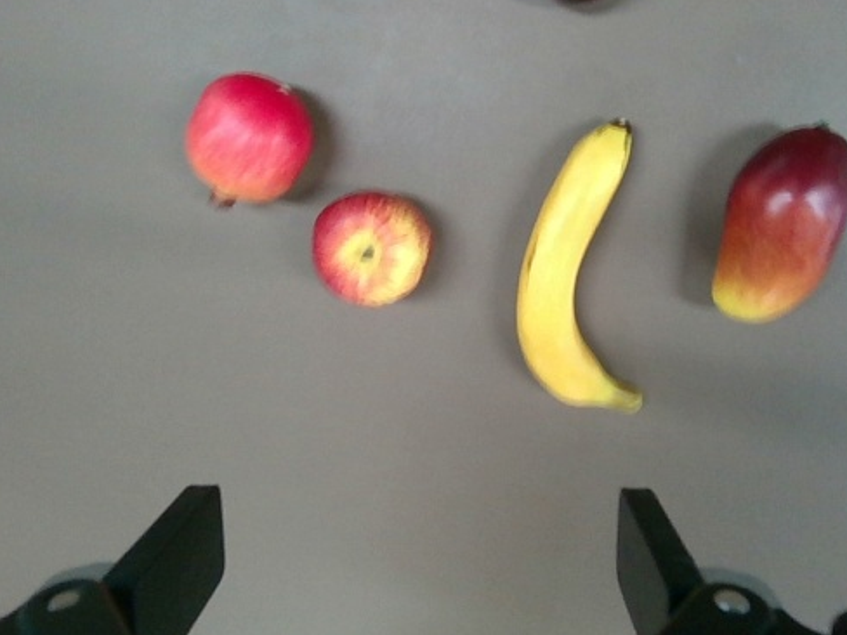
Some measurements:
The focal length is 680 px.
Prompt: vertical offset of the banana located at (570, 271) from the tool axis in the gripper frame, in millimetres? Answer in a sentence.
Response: Shift 38 millimetres up.

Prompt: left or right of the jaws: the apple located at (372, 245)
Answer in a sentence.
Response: Pretty sure it's left.

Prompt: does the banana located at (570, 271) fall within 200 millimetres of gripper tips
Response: No.

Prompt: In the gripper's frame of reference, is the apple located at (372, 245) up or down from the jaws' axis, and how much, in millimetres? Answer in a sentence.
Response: Nudge it 55 millimetres up.

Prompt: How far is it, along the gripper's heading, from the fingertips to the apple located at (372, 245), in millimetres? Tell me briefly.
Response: Approx. 247 millimetres.

